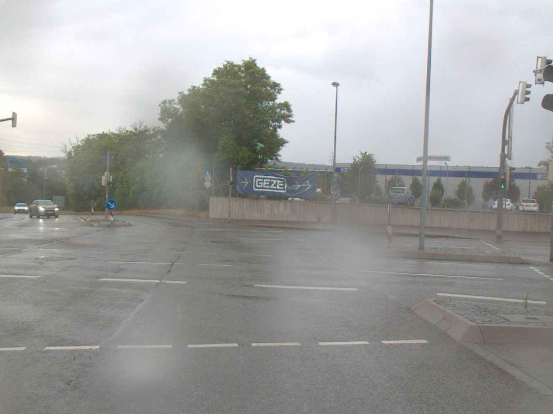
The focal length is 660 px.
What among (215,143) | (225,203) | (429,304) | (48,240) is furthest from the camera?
(215,143)

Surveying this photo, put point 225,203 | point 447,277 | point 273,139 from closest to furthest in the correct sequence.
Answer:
point 447,277 < point 225,203 < point 273,139

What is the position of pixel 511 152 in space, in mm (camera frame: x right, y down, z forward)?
(11176, -2470, 31478)

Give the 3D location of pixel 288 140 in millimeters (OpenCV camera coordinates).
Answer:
(843, -4642, 48718)

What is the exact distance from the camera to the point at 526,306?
8.97 metres

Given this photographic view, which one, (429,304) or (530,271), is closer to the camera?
(429,304)

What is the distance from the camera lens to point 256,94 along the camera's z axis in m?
48.0

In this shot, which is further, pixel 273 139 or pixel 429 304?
pixel 273 139

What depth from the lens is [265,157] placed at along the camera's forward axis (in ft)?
161

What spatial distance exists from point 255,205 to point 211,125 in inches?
429

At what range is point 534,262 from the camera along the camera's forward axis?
1775 cm

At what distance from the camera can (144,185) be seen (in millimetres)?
79280

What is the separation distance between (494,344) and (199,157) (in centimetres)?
4564

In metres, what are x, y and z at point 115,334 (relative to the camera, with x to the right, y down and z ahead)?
(-1.79, 1.36, 7.43)

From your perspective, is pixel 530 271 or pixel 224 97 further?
pixel 224 97

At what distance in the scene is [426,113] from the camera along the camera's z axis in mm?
19656

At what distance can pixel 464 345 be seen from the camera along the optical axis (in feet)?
23.2

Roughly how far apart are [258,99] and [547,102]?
43079mm

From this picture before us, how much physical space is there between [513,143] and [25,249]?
23.3m

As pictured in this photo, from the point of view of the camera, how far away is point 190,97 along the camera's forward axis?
52819mm

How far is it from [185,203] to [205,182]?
43.9 feet

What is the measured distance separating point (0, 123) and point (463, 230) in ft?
93.5

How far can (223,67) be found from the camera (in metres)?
47.7
